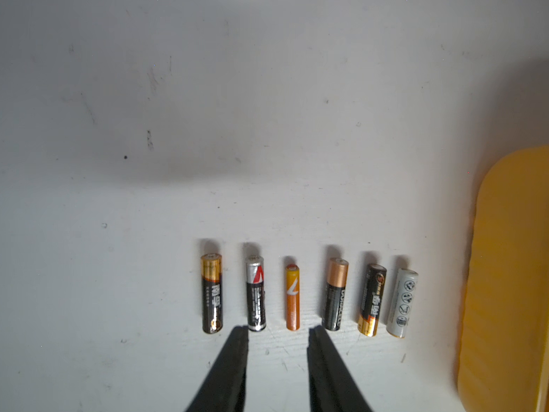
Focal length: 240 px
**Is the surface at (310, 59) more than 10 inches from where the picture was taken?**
no

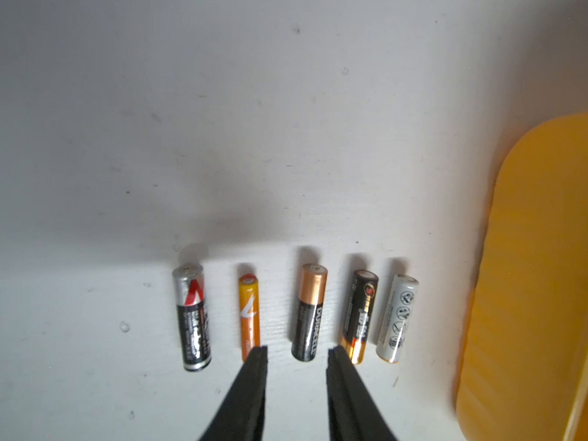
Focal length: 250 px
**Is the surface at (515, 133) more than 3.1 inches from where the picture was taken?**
yes

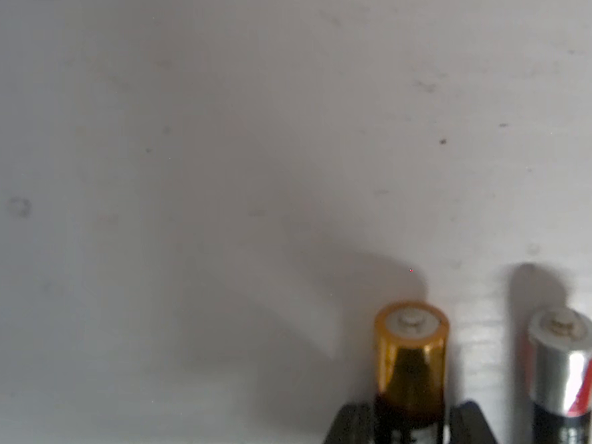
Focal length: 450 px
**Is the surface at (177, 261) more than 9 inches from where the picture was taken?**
no

